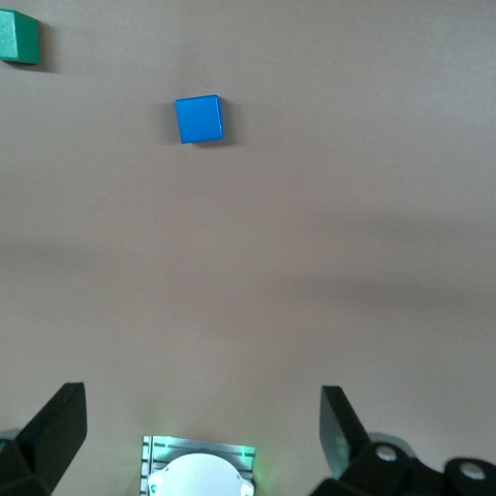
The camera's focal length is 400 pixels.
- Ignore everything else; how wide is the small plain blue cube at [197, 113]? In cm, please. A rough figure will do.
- 5cm.
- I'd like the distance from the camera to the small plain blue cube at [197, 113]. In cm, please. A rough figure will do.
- 46cm.
